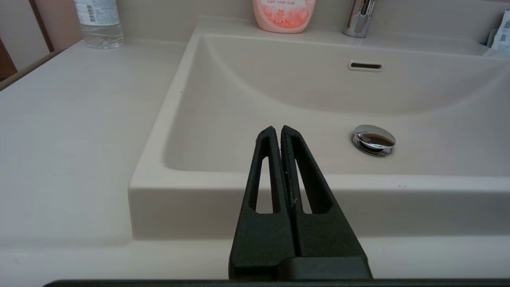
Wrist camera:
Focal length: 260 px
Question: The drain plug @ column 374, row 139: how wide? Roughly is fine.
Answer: 7 cm

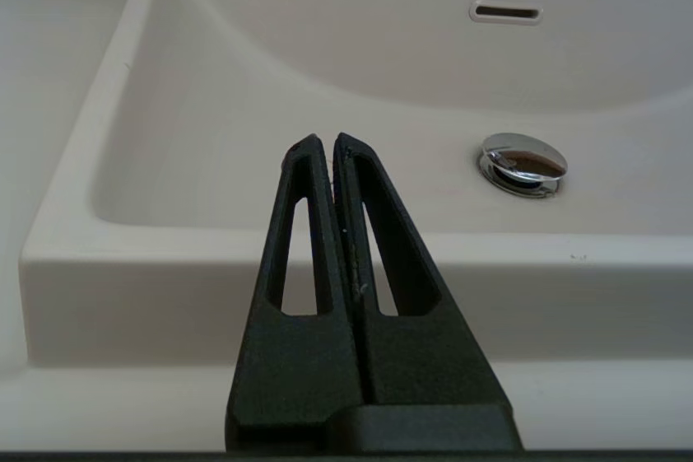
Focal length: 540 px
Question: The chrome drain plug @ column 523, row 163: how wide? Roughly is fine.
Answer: 7 cm

